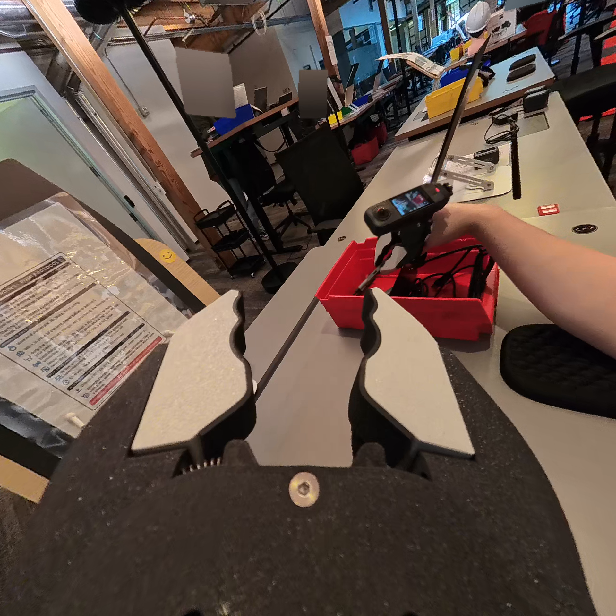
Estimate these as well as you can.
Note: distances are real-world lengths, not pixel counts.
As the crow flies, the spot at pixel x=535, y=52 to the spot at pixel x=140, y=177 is 4.71 m.
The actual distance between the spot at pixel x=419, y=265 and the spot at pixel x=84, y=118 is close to 5.10 m.
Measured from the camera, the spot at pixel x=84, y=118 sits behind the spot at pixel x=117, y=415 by 3.46 m.
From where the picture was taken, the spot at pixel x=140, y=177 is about 3.99 m away.
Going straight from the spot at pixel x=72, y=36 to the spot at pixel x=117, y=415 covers 3.41 m.
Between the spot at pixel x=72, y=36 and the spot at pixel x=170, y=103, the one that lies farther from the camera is the spot at pixel x=170, y=103.
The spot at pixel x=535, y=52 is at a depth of 1.77 m.
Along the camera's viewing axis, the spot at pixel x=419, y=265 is 0.50 m out.
